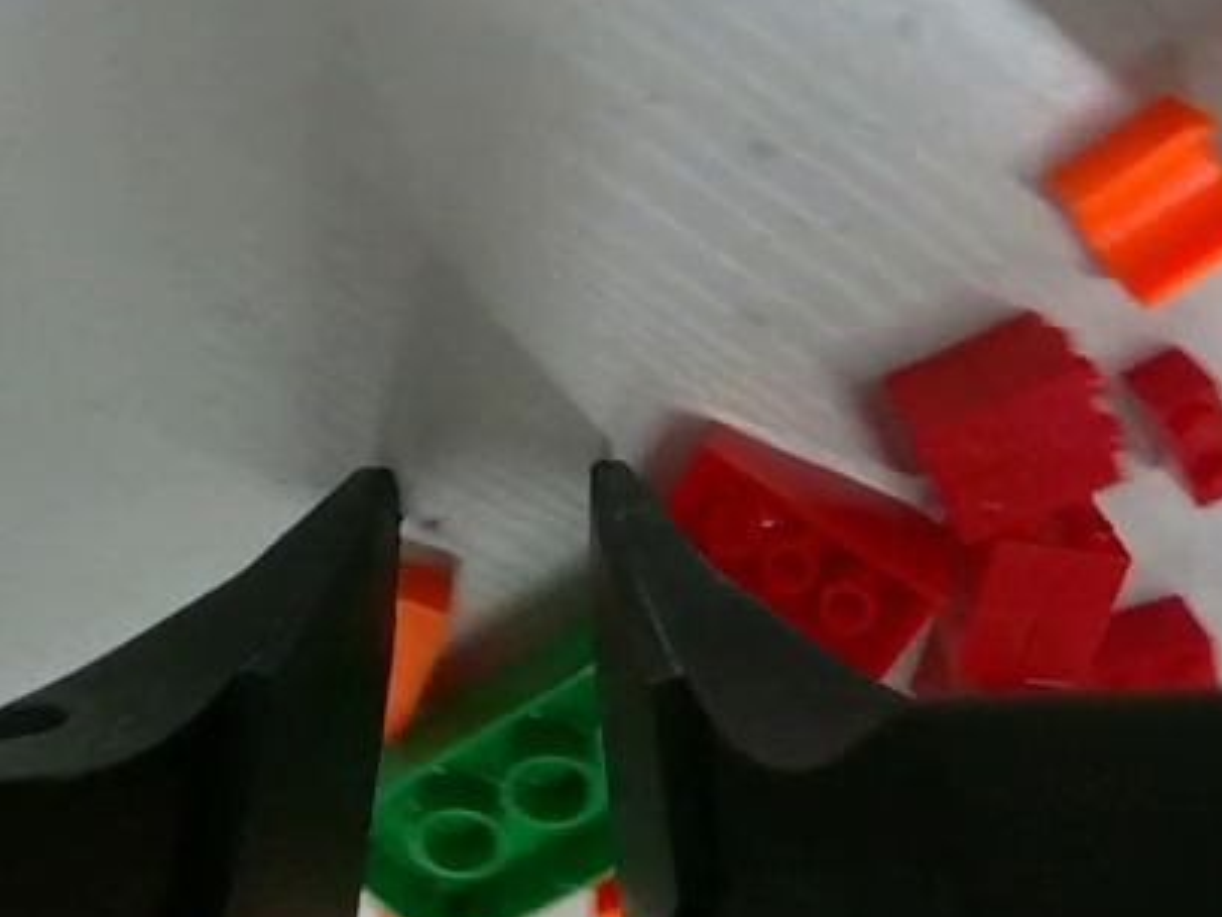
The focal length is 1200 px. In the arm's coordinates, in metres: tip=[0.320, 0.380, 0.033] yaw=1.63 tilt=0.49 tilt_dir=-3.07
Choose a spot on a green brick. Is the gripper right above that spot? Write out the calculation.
Green brick: at (491, 794)
Where the gripper would land: (494, 479)
Error right in the image ≈ -0.002 m
Error up in the image ≈ -0.047 m
Image right, in the arm's axes = (cos(yaw), sin(yaw)) = (cos(1.63), sin(1.63)) = (-0.059, 0.998)
Image up, in the arm's axes = (-sin(yaw), cos(yaw)) = (-0.998, -0.059)
Move = error right × image right + error up × image up = -0.002 × (-0.059, 0.998) + (-0.047) × (-0.998, -0.059) = (0.047, 0.001) m
New position = tip + move = (0.320, 0.380) + (0.047, 0.001) = (0.367, 0.381) m
Distance to move = √(0.047² + 0.001²) = 0.047 m
Lined up (within 0.02 m)? 0.047 ≥ 0.02, so no
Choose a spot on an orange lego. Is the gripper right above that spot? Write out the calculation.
Orange lego: at (1150, 198)
Where the gripper would land: (494, 479)
Error right in the image ≈ 0.073 m
Error up in the image ≈ 0.038 m
Image right, in the arm's axes = (cos(yaw), sin(yaw)) = (cos(1.63), sin(1.63)) = (-0.059, 0.998)
Image up, in the arm's axes = (-sin(yaw), cos(yaw)) = (-0.998, -0.059)
Move = error right × image right + error up × image up = 0.073 × (-0.059, 0.998) + 0.038 × (-0.998, -0.059) = (-0.042, 0.071) m
New position = tip + move = (0.320, 0.380) + (-0.042, 0.071) = (0.278, 0.451) m
Distance to move = √((-0.042)² + 0.071²) = 0.082 m
Lined up (within 0.02 m)? 0.082 ≥ 0.02, so no
